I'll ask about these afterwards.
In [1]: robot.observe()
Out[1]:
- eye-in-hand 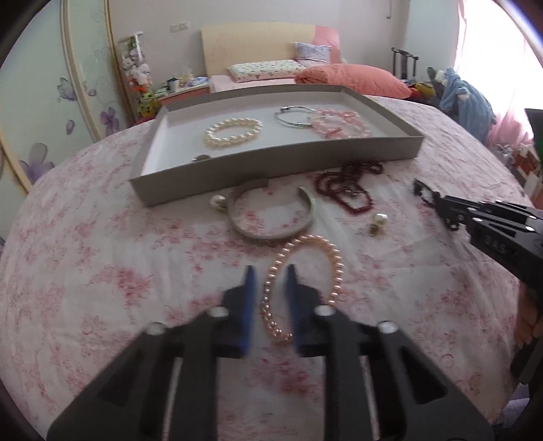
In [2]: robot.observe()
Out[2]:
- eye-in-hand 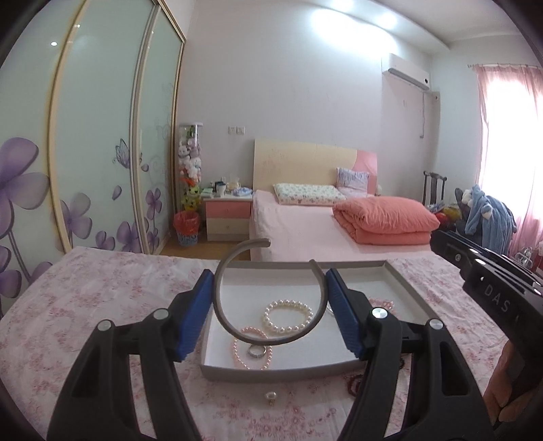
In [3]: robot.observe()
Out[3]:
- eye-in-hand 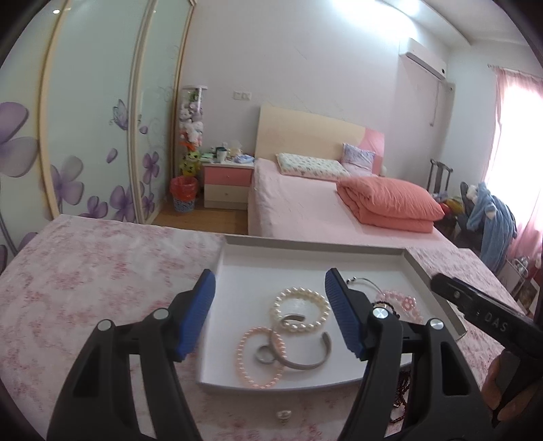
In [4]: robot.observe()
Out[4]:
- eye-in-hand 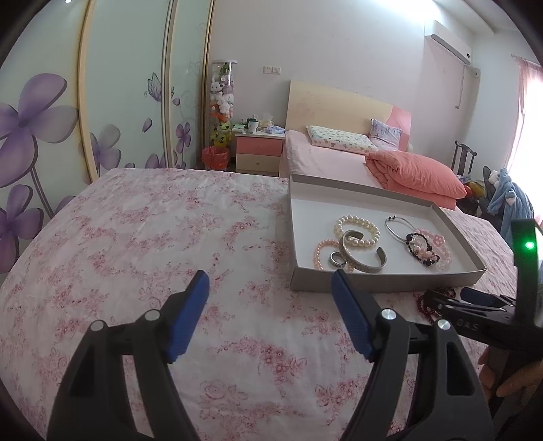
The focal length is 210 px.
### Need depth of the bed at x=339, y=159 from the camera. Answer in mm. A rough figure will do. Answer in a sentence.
The bed at x=339, y=159 lies at roughly 1504 mm from the camera.

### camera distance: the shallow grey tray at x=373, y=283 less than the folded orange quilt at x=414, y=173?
yes

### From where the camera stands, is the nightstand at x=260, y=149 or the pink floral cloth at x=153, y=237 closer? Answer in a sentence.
Comparing how far the nightstand at x=260, y=149 and the pink floral cloth at x=153, y=237 are from the camera, the nearer is the pink floral cloth.

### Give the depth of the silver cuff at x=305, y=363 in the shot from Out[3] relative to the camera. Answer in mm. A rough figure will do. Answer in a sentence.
Measured from the camera, the silver cuff at x=305, y=363 in the shot from Out[3] is 170 mm away.

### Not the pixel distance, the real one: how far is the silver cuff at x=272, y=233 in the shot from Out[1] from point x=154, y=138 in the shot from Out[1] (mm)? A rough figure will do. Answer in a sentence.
The distance from the silver cuff at x=272, y=233 in the shot from Out[1] to point x=154, y=138 in the shot from Out[1] is 194 mm.

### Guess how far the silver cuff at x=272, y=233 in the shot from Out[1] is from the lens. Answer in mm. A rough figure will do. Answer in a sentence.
Looking through the camera, the silver cuff at x=272, y=233 in the shot from Out[1] is about 150 mm away.

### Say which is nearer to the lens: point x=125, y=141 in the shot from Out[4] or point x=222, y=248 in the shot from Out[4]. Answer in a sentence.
When point x=125, y=141 in the shot from Out[4] and point x=222, y=248 in the shot from Out[4] are compared by distance to the camera, the closer is point x=222, y=248 in the shot from Out[4].

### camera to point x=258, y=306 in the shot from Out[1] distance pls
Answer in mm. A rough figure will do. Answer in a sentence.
In camera coordinates, point x=258, y=306 in the shot from Out[1] has a depth of 117 mm.

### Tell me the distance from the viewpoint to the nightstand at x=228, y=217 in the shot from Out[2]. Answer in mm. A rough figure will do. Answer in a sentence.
The photo places the nightstand at x=228, y=217 in the shot from Out[2] at a depth of 1970 mm.

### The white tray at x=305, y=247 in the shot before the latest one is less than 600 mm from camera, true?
yes

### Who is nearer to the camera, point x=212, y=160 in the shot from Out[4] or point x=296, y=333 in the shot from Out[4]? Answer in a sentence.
Between point x=212, y=160 in the shot from Out[4] and point x=296, y=333 in the shot from Out[4], the one closer to the camera is point x=296, y=333 in the shot from Out[4].

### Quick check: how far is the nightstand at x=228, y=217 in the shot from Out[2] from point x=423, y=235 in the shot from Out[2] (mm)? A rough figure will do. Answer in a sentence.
The nightstand at x=228, y=217 in the shot from Out[2] and point x=423, y=235 in the shot from Out[2] sit about 1686 mm from each other.

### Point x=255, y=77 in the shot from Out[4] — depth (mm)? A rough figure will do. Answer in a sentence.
The depth of point x=255, y=77 in the shot from Out[4] is 1760 mm.

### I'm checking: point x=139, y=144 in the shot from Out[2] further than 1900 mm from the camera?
no

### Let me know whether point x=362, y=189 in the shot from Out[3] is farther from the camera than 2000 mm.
no

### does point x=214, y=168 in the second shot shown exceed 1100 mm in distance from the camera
yes

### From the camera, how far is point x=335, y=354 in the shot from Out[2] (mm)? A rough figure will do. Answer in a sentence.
Looking through the camera, point x=335, y=354 in the shot from Out[2] is about 213 mm away.

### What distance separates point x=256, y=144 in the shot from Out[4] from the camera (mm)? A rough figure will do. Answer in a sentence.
The range from the camera to point x=256, y=144 in the shot from Out[4] is 1841 mm.

